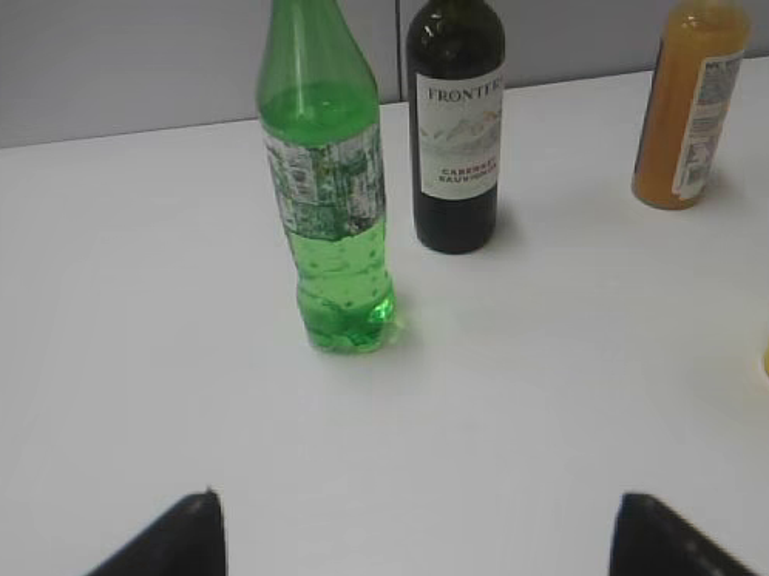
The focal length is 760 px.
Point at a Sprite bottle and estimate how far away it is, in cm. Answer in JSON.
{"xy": [315, 91], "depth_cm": 36.4}
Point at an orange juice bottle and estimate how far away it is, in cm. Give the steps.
Pixel: (708, 31)
Endpoints: (650, 92), (726, 111)
Apparent span = sqrt((726 - 650)**2 + (111 - 92)**2) = 78 px
Physical span ~ 5.4 cm
Depth = focal length * physical span / apparent span = 760 * 5.4 / 78 = 52.6 cm
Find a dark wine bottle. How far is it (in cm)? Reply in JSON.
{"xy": [456, 45], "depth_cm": 43.7}
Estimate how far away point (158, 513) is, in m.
0.417
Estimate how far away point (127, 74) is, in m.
0.672
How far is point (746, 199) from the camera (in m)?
0.601
